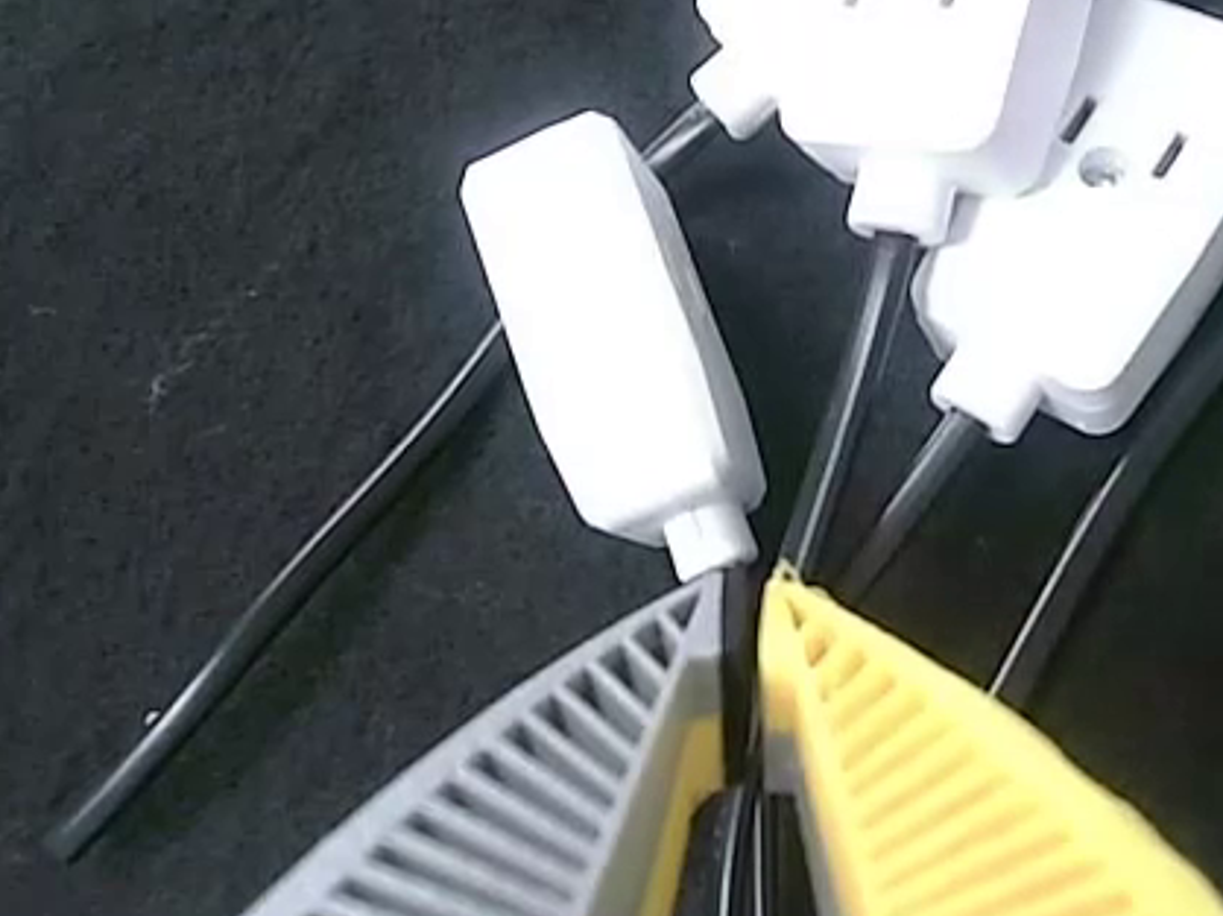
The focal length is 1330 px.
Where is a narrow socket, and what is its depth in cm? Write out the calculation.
Pixel: (601, 349)
Opposite edges: (520, 390), (715, 319)
Size in the image = √((715 - 520)² + (390 - 319)²) = 208 px
Physical size ≈ 2.6 cm
Depth = focal length × physical size / size in the image = 1330 × 2.6 / 208 = 16.6 cm
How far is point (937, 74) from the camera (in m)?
0.149
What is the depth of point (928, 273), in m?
0.160
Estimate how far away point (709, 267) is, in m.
0.190
